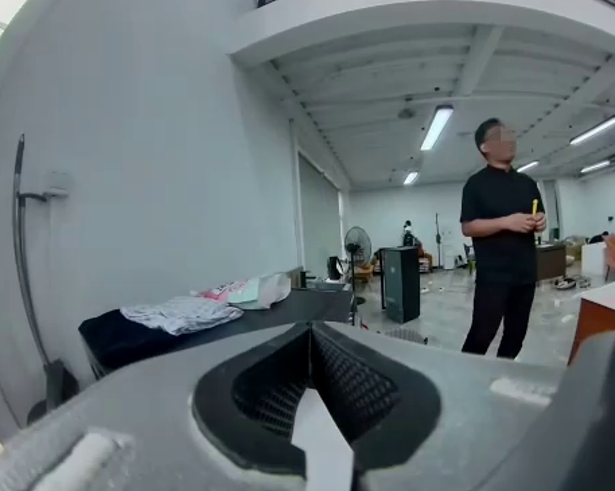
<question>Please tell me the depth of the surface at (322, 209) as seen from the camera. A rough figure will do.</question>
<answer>I'd say 390 cm.</answer>
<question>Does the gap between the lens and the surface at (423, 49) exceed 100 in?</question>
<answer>no</answer>
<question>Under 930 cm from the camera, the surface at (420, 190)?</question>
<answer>yes</answer>
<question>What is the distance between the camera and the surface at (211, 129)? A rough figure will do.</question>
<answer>Depth: 102 cm.</answer>
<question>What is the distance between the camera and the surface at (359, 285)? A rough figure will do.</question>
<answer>The camera is 446 cm from the surface at (359, 285).</answer>
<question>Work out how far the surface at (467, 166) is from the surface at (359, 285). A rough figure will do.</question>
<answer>I'd say 410 cm.</answer>
